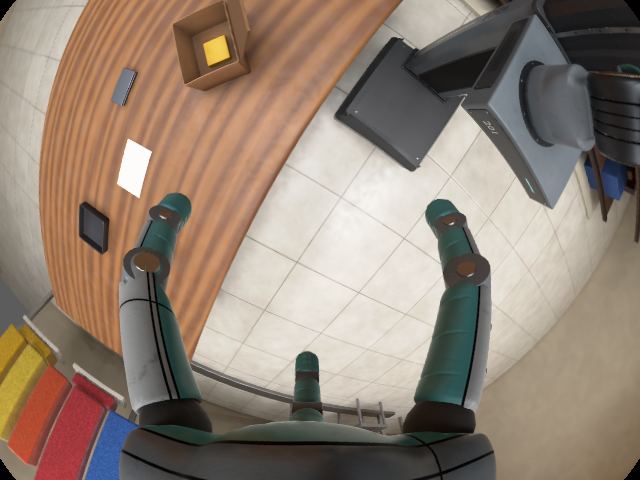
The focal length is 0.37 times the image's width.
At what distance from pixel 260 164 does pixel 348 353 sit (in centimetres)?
193.8

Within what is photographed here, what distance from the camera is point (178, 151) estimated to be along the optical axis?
0.432m

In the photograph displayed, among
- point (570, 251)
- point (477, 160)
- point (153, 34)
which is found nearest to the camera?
point (153, 34)

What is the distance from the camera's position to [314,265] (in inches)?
58.94

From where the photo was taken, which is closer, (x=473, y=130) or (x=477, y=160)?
(x=473, y=130)

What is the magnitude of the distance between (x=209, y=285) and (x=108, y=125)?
0.533 metres

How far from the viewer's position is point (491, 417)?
2.393 metres

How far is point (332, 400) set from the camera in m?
2.409

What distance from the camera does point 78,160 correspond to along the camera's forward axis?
0.396 metres

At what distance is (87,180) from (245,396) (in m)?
2.860

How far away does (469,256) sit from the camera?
0.235 feet

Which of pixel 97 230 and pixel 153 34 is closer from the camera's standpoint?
pixel 153 34

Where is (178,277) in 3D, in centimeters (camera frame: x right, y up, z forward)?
(-40.6, -10.8, 58.1)

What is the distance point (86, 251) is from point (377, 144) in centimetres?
127.9

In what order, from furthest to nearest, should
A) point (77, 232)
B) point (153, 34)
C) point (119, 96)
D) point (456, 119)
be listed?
point (456, 119) > point (77, 232) > point (119, 96) > point (153, 34)

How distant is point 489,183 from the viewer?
4.185 feet

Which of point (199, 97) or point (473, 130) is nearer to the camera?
point (199, 97)

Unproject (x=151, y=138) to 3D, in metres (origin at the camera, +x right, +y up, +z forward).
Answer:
(-0.393, 0.237, 0.410)

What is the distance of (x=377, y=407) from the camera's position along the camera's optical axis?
2.621m

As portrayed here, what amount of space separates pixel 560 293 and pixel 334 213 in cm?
341.2

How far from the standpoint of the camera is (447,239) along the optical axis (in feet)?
0.283

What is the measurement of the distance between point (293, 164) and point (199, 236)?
804 mm

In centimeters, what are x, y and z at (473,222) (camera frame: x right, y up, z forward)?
(108.5, 12.4, 140.4)
